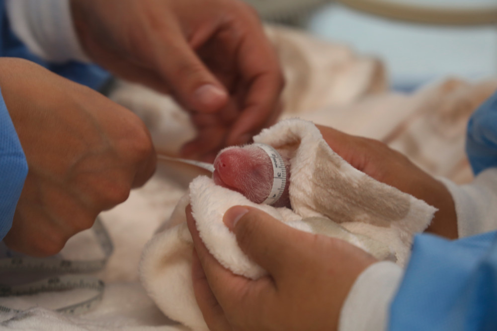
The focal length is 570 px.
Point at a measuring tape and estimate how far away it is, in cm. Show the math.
Pixel: (274, 163)
Endpoints: (157, 155), (285, 175)
Span in pixels = sqrt((285 - 157)^2 + (175 - 155)^2) = 130 px
Real span: about 9.0 cm
Distance from the camera = focal length * real span / span in pixels = 570 * 9.0 / 130 = 39.5 cm
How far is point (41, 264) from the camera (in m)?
0.48
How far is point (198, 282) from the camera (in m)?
0.40
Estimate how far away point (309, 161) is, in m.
0.39
